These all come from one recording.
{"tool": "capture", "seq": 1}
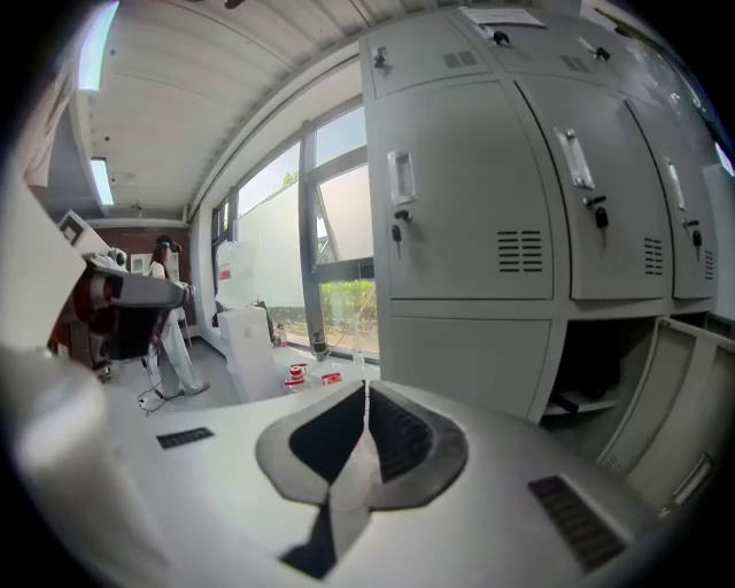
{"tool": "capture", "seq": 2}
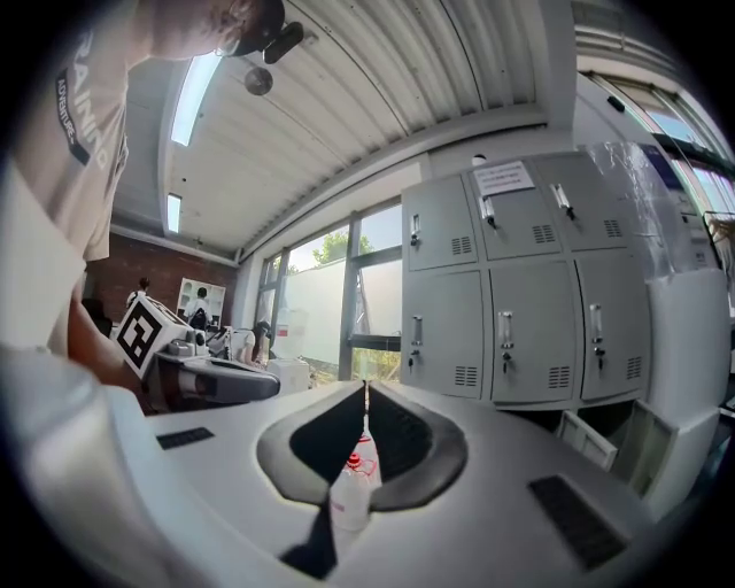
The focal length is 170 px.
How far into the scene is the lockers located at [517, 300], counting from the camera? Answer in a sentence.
The camera is separated from the lockers located at [517, 300] by 429 millimeters.
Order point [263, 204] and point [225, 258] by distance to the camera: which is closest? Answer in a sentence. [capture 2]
Between point [263, 204] and point [225, 258], the one more in the foreground is point [263, 204].
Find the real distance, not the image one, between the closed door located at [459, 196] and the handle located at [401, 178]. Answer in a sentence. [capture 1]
In the real scene, the closed door located at [459, 196] and the handle located at [401, 178] are separated by 104 millimeters, point to point.
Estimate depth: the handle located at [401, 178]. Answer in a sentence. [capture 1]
From the lens, the handle located at [401, 178] is about 263 millimeters away.
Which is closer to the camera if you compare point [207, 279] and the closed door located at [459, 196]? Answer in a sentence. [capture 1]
Measured from the camera, the closer of point [207, 279] and the closed door located at [459, 196] is the closed door located at [459, 196].
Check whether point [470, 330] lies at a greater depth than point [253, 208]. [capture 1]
no
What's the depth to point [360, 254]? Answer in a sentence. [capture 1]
Point [360, 254] sits 1193 millimeters from the camera.
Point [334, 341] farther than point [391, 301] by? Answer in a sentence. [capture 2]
The depth gap between point [391, 301] and the farther point [334, 341] is 305 millimeters.
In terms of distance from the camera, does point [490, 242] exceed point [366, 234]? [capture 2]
no
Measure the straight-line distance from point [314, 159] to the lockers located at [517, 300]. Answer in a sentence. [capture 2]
The 3D distance between point [314, 159] and the lockers located at [517, 300] comes to 2108 millimeters.
